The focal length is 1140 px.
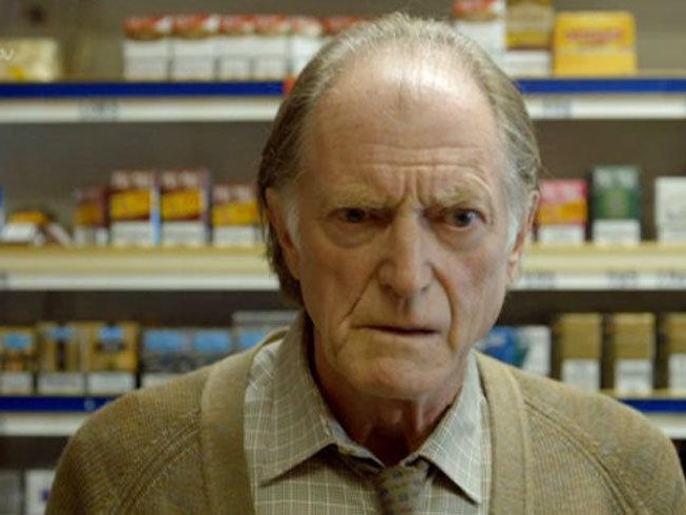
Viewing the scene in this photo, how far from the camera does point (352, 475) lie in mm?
1191

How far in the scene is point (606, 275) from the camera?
2.98m

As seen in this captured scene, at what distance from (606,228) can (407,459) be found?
199 cm

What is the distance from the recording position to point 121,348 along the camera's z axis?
3.11 m

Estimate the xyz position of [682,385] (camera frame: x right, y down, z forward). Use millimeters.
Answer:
(908, 342, 3029)

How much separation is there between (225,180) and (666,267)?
4.63 feet

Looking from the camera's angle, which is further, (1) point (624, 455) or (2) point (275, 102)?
(2) point (275, 102)

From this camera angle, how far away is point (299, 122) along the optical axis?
120 cm

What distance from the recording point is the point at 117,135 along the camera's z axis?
3.62 m

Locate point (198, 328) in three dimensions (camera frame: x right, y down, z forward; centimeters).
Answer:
(-41, 20, 323)

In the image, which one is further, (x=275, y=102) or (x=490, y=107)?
(x=275, y=102)

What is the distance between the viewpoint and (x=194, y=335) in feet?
10.2

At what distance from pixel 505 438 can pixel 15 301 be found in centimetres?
266

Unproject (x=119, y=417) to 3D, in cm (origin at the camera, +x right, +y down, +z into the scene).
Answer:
(-26, 19, 133)

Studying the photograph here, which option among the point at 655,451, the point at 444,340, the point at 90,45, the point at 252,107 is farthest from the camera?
the point at 90,45

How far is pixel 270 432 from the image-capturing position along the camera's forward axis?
1.24 meters

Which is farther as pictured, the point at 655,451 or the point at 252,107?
the point at 252,107

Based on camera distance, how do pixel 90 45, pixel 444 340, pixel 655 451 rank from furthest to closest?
pixel 90 45 > pixel 655 451 > pixel 444 340

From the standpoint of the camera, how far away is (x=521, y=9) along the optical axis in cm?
313

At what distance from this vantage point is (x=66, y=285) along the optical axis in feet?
10.0

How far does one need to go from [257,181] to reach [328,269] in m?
0.22

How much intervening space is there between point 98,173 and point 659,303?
1808 millimetres

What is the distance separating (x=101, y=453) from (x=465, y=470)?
0.42 meters
